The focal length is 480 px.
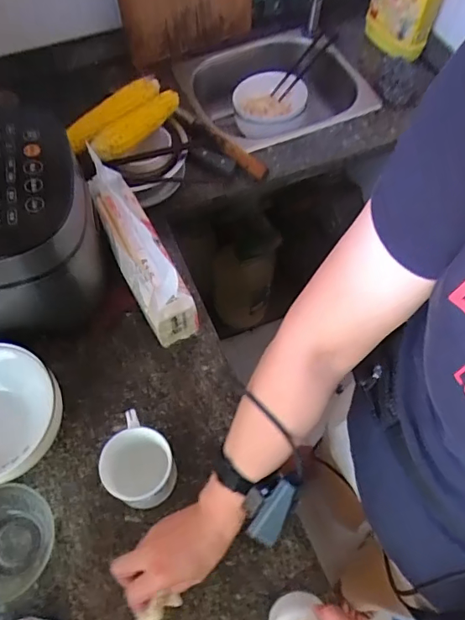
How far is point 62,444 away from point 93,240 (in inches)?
11.06

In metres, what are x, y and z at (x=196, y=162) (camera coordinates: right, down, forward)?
(-0.061, -0.251, 0.827)

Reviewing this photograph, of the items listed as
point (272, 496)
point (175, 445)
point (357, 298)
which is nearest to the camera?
point (357, 298)

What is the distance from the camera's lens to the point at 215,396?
0.679 m

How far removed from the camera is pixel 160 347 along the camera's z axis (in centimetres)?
71.4

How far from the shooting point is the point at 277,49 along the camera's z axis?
1.117 metres

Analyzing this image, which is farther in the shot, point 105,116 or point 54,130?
point 105,116

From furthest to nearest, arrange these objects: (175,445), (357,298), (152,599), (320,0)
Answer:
1. (320,0)
2. (175,445)
3. (152,599)
4. (357,298)

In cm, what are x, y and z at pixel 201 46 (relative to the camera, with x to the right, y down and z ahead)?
(-6.6, -57.1, 105.2)

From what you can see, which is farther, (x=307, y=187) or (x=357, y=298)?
(x=307, y=187)

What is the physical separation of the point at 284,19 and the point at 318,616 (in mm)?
1179

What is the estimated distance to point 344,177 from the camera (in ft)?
4.193

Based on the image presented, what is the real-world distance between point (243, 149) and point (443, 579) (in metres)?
0.738

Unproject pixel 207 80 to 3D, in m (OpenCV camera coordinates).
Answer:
(-0.055, -0.506, 1.068)

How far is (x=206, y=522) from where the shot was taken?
1.661 feet

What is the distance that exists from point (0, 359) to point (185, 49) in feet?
2.474

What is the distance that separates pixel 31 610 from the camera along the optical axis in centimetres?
55.6

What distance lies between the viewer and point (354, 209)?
4.482ft

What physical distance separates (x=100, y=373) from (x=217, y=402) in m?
0.176

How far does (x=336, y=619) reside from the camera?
0.458 m

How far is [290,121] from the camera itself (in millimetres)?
1021

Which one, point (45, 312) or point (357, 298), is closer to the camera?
point (357, 298)

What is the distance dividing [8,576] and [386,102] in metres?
1.013
